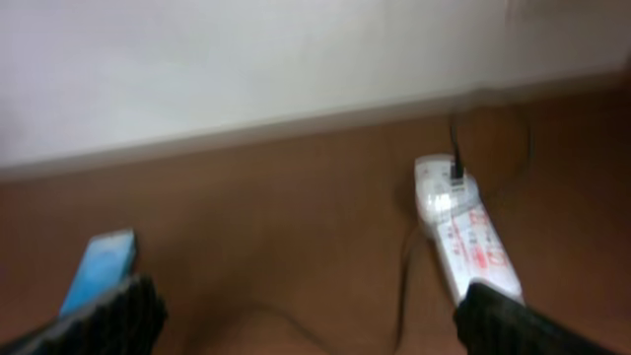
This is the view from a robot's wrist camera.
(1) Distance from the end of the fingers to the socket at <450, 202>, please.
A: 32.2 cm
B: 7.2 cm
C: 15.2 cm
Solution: A
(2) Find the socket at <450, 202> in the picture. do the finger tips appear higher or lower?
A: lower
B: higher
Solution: A
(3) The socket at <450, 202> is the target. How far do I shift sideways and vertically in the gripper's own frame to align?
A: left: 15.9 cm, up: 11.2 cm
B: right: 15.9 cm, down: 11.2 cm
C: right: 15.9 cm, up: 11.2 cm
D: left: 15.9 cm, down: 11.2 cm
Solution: B
